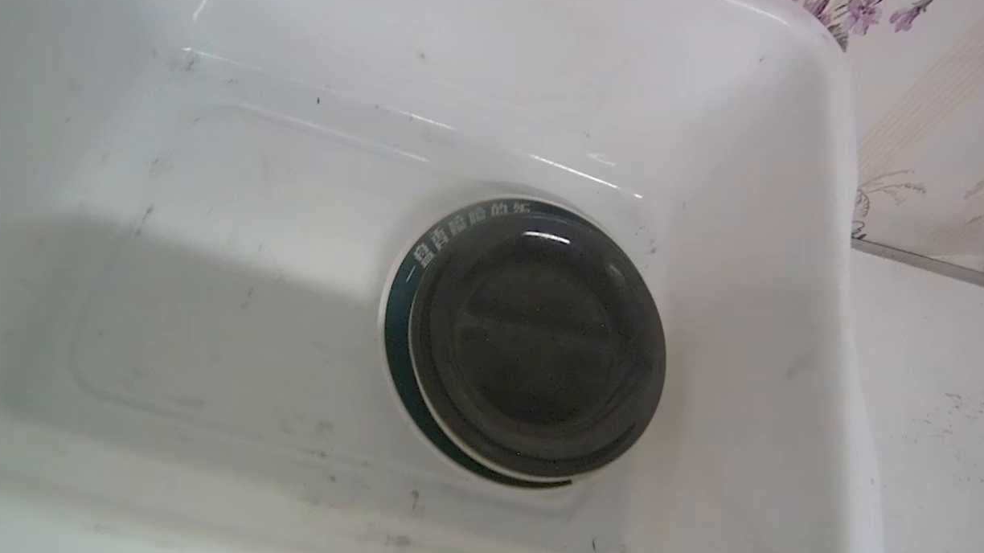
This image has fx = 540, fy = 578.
<question>Point to the bin.</question>
<answer>x=761, y=145</answer>
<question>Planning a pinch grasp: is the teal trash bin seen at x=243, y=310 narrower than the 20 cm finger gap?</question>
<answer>I don't see the teal trash bin anywhere in the frame.</answer>
<question>Locate the teal-rimmed plate and estimate the distance from the camera (cm).</question>
<answer>x=452, y=233, 35 cm</answer>
